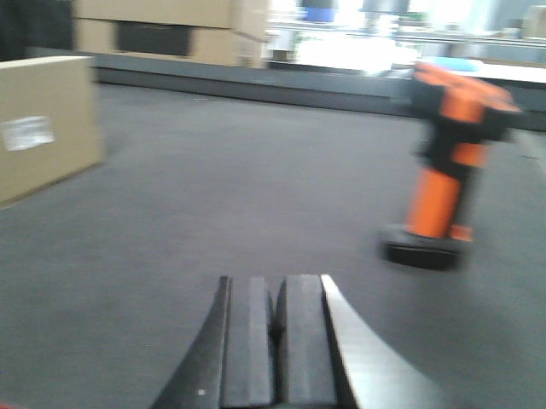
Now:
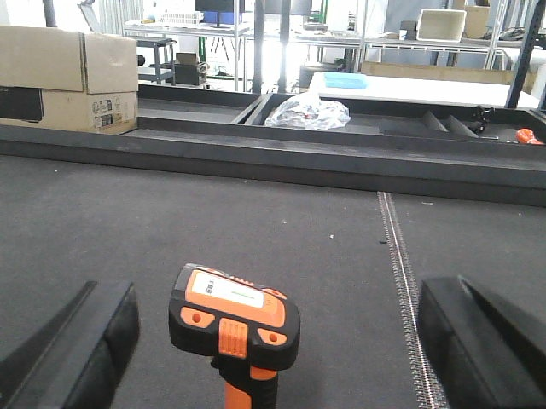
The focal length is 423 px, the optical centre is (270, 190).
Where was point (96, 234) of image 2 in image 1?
[248, 135]
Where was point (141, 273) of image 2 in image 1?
[296, 159]
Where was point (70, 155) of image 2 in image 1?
[211, 88]
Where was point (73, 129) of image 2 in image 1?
[216, 65]
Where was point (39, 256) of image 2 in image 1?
[204, 143]
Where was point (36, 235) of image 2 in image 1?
[197, 132]
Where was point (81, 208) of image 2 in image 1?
[229, 120]
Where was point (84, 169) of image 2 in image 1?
[224, 100]
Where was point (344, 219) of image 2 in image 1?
hidden
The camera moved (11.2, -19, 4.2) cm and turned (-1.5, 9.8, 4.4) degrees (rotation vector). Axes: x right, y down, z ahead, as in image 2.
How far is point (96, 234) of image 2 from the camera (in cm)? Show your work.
In image 1: (248, 135)
Lens distortion: small
With the camera's turn undone = (248, 135) rotated by (1.5, -9.8, -4.4) degrees = (169, 127)
Parallax in y = 127 − 234 = -107 px
Pixels from centre = 127 − 190 = -63 px
Depth = (focal length × move down − pixels from centre × move ahead) / parallax = (423 × (-19) − (-63) × 4.2) / (-107) = (-8037 − (-264.6)) / (-107) = -7772.4 / (-107) = 72.6 cm
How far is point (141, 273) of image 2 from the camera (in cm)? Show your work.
In image 1: (296, 159)
Lens distortion: small
With the camera's turn undone = (296, 159) rotated by (1.5, -9.8, -4.4) degrees = (221, 149)
Parallax in y = 149 − 273 = -124 px
Pixels from centre = 149 − 190 = -41 px
Depth = (focal length × move down − pixels from centre × move ahead) / parallax = (423 × (-19) − (-41) × 4.2) / (-124) = (-8037 − (-172.2)) / (-124) = -7864.8 / (-124) = 63.4 cm
